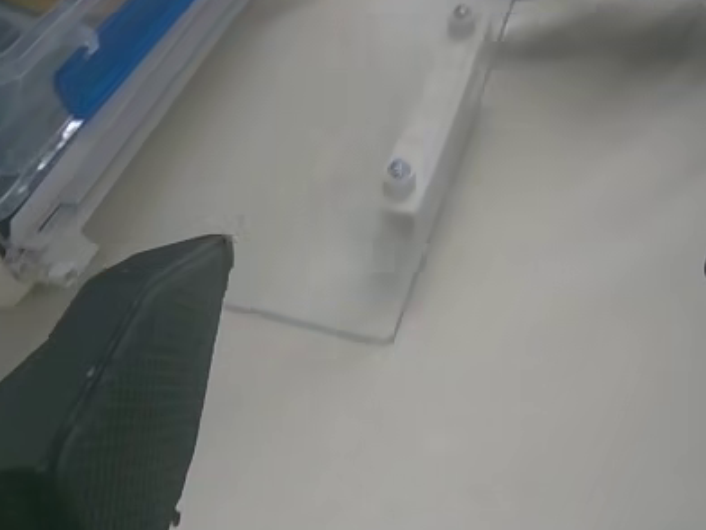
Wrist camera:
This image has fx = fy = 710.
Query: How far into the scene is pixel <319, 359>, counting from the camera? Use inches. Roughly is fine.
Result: About 11 in.
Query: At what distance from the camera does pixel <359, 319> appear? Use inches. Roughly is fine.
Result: About 11 in.
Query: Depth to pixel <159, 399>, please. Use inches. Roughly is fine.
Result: About 3 in.
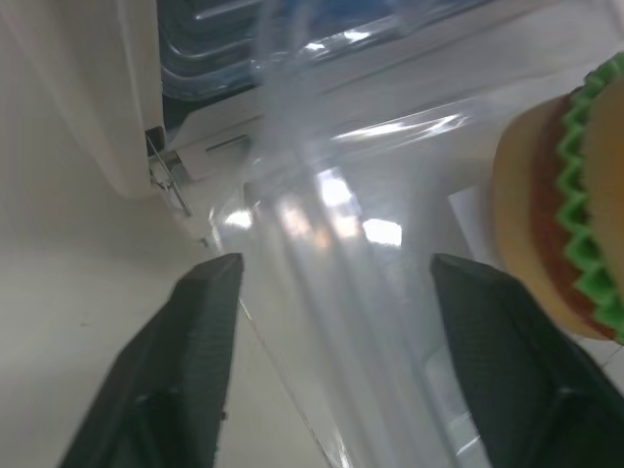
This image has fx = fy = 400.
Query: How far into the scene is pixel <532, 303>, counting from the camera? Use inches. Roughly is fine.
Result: About 3 in.
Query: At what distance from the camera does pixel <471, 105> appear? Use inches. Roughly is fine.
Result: About 7 in.
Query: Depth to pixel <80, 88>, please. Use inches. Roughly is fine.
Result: About 3 in.
